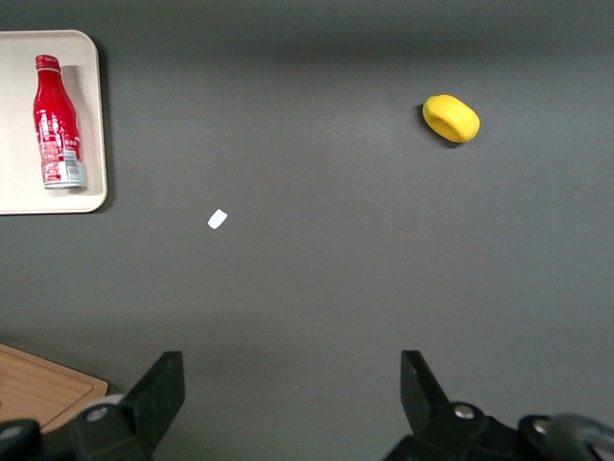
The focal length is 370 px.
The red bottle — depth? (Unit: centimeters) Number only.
52.6
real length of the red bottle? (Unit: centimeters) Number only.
19.1
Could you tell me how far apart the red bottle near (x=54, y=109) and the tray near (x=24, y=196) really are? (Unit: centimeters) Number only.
15.2
